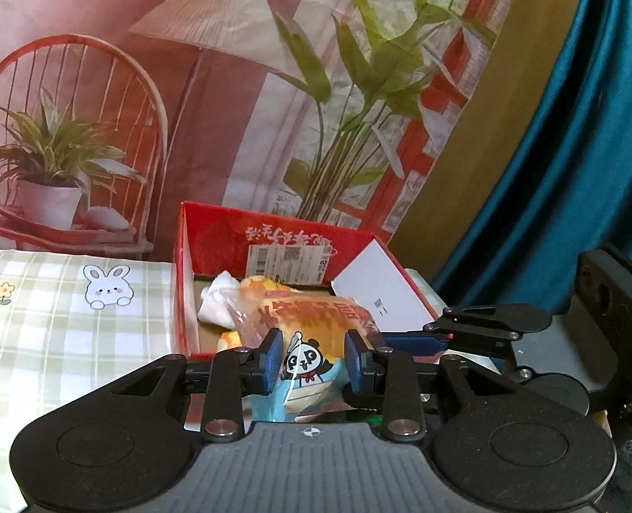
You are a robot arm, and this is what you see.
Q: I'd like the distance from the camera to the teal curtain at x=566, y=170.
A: 0.560 m
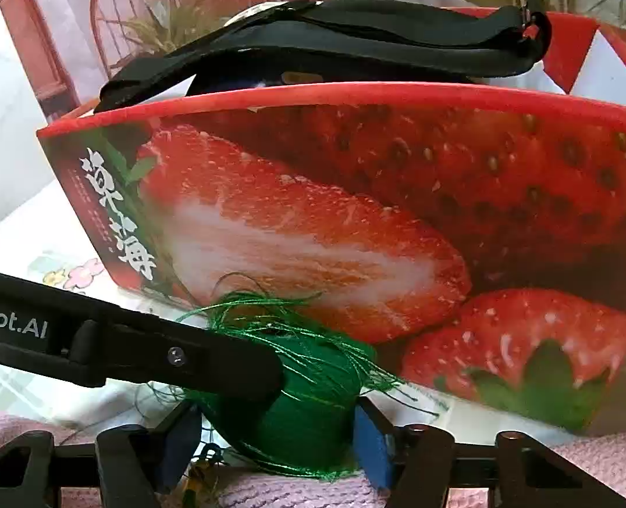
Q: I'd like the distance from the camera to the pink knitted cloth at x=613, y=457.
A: 0.118 m
